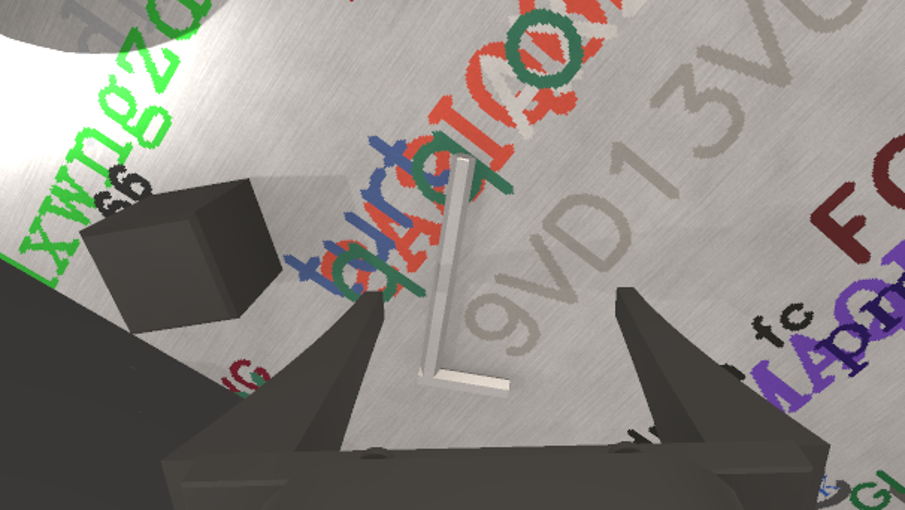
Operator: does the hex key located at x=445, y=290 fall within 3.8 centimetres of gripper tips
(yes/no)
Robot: Yes
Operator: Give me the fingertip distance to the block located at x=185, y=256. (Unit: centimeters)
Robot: 7.7 centimetres
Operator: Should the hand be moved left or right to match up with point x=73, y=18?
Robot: Left
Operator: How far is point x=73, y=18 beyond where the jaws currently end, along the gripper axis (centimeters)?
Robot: 2.1 centimetres
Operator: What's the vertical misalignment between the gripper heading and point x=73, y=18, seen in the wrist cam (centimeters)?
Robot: 7.2 centimetres up
